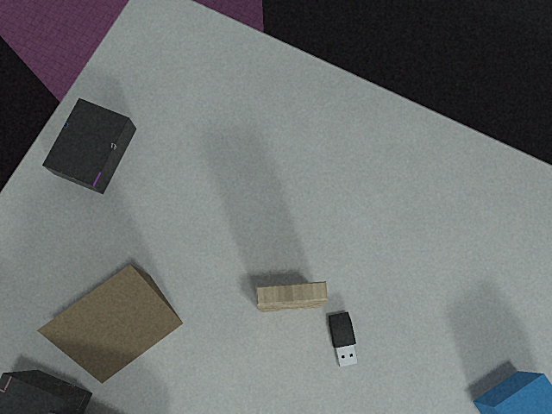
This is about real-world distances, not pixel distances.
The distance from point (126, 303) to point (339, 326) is 13 cm.
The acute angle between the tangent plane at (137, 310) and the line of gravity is 38 deg.
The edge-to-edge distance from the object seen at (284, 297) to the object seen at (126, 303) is 5 cm.
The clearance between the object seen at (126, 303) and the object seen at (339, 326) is 10 cm.
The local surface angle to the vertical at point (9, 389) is 90 deg.
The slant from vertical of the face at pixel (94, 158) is 90 deg.
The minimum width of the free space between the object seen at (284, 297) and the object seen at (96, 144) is 13 cm.
